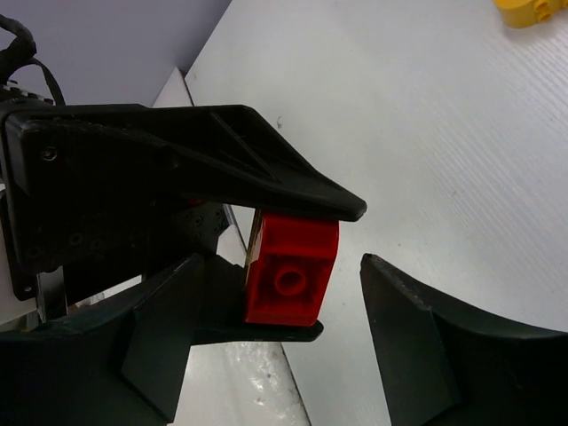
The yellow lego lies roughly 28.0 centimeters from the fingertips.
